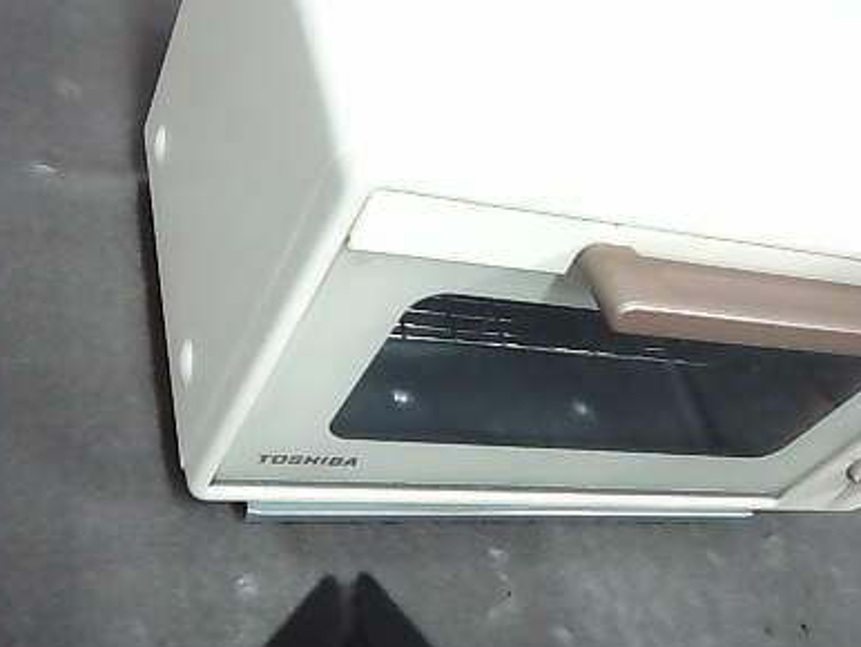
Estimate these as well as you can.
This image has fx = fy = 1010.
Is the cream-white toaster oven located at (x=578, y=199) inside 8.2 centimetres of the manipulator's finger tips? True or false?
False.
